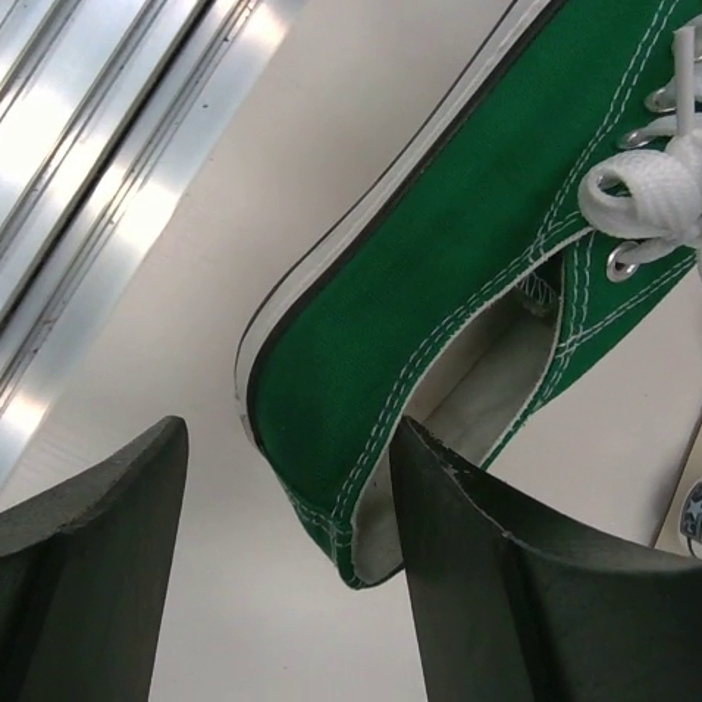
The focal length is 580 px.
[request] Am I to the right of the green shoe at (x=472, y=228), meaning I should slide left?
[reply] No.
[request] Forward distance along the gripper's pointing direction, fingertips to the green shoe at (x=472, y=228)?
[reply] Approximately 2.9 centimetres.
